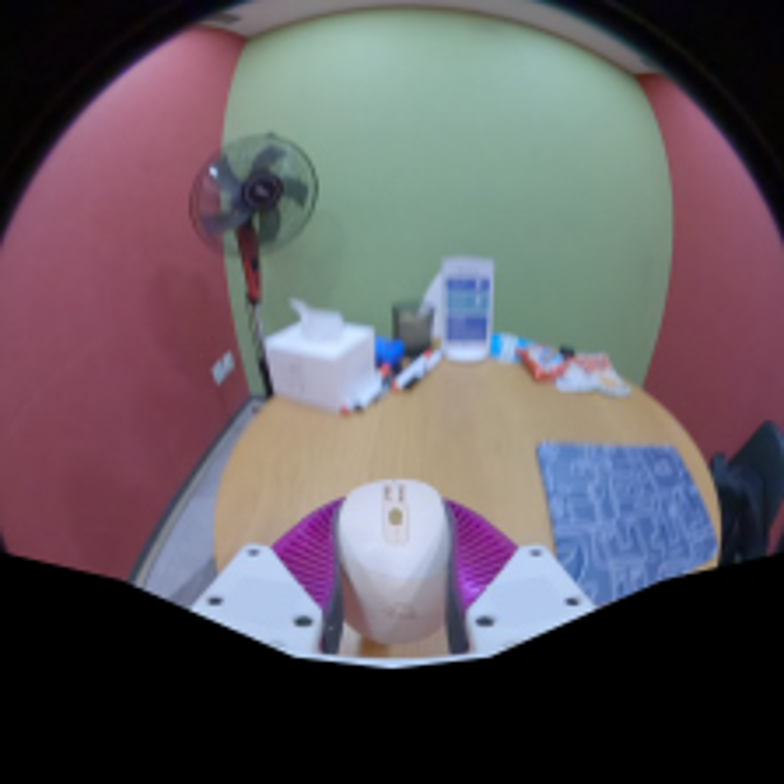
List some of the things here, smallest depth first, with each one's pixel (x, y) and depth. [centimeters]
1. white tissue box: [313, 372], 44.3 cm
2. red snack packet: [544, 362], 55.6 cm
3. blue object: [386, 351], 55.9 cm
4. blue object: [505, 348], 66.2 cm
5. black standing fan: [260, 190], 70.2 cm
6. white wall socket: [225, 365], 144.0 cm

